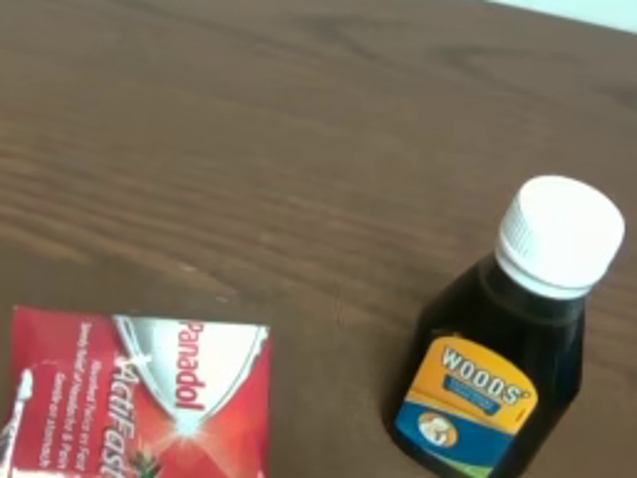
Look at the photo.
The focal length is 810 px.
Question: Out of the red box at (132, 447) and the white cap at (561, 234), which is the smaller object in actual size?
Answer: the white cap

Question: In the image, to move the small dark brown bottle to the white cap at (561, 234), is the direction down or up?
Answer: up

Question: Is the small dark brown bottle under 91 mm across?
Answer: yes

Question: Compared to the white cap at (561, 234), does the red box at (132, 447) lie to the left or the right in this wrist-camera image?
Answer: left

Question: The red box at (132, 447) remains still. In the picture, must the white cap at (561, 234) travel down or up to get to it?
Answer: down

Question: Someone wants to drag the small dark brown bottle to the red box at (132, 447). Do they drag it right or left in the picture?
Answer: left

